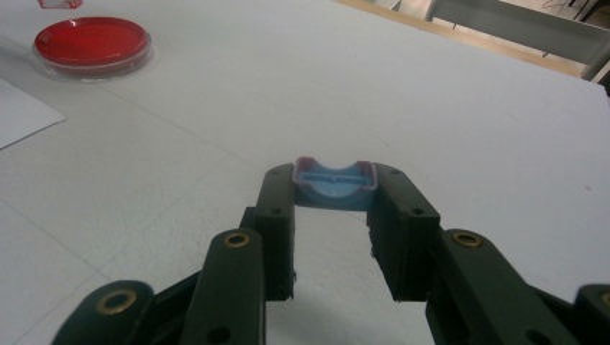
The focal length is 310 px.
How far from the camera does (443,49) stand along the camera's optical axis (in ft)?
1.107

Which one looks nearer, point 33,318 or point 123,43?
point 33,318

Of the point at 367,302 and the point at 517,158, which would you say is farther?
the point at 517,158

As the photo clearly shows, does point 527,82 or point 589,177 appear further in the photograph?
point 527,82

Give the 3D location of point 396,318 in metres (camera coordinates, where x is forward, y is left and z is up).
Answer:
(0.139, -0.041, -0.065)

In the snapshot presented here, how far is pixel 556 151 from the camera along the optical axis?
239 millimetres

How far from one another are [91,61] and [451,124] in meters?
0.270

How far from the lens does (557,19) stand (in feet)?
4.266

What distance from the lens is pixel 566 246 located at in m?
0.179

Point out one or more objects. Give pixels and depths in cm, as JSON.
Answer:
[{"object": "paper", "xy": [20, 117], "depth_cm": 19.4}, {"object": "red dish", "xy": [92, 43], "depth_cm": 23.9}]

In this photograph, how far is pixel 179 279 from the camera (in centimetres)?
13.9

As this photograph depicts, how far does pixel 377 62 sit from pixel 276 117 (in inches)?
5.29

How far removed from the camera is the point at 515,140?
0.798 ft

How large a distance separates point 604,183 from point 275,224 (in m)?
0.267

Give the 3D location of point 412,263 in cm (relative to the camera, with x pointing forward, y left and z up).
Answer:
(7.2, -2.5, -2.1)

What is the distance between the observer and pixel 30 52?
24.3cm

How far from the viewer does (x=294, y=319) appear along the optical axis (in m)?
0.133

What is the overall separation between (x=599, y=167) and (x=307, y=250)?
0.777ft
